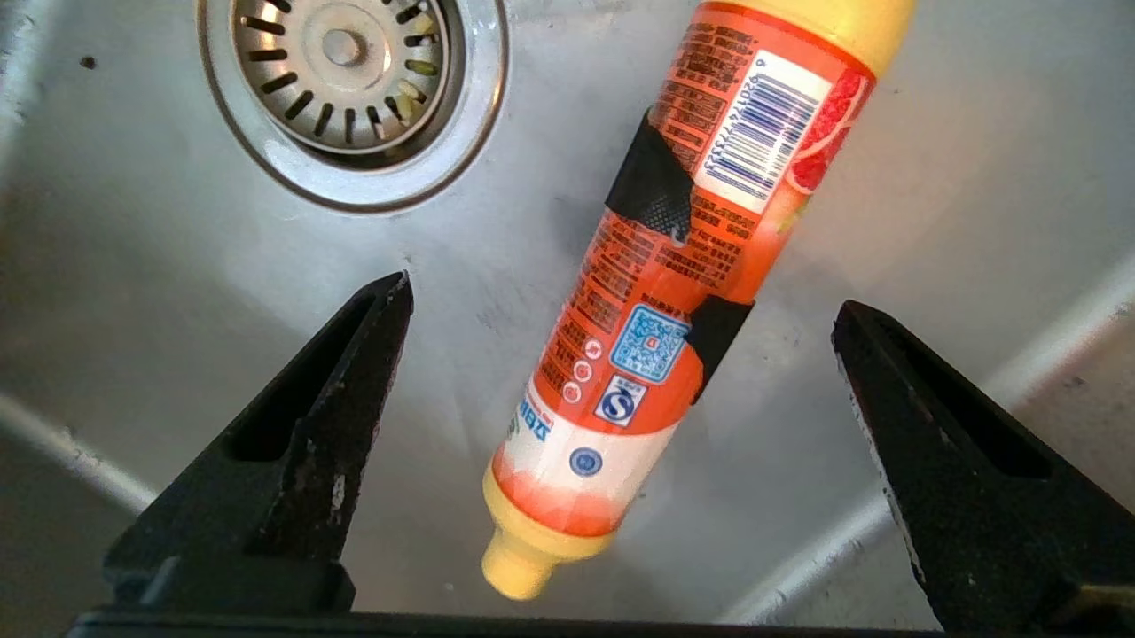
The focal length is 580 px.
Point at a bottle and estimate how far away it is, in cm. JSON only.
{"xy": [782, 60], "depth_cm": 13.8}
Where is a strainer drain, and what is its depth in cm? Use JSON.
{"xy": [344, 58], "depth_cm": 20.9}
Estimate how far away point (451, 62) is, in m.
0.199
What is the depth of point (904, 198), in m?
0.192
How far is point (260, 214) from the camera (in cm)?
22.7
